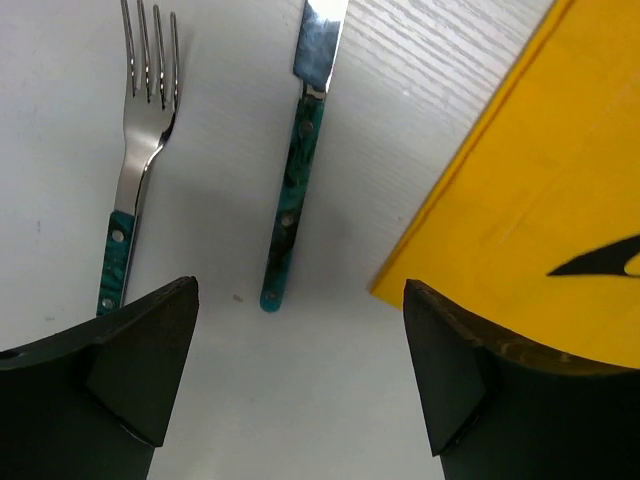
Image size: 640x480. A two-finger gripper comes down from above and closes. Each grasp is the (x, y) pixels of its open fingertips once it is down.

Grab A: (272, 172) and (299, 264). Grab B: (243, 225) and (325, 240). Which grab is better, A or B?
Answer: B

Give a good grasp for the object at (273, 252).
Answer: [[255, 208], [321, 223]]

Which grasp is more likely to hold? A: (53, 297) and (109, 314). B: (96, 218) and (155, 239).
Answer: B

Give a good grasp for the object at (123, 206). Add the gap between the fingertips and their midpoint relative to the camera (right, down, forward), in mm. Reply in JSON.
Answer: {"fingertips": [[92, 241], [153, 261]], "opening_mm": 35, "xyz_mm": [-105, 4, 216]}

